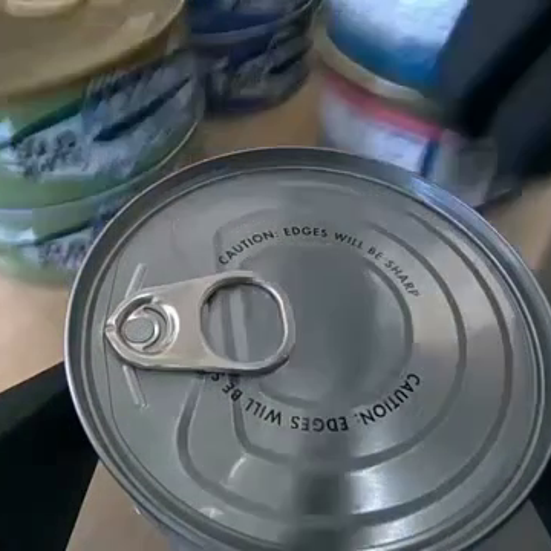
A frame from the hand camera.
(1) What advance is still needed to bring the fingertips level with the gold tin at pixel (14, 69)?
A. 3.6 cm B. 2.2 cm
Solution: B
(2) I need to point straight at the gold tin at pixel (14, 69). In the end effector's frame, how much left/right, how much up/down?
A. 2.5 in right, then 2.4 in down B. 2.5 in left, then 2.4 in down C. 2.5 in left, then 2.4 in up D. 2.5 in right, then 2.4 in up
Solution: C
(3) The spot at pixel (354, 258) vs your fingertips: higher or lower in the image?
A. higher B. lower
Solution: A
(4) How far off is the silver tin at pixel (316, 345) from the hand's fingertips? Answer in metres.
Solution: 0.023 m
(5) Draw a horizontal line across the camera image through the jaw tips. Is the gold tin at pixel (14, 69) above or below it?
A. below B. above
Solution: B
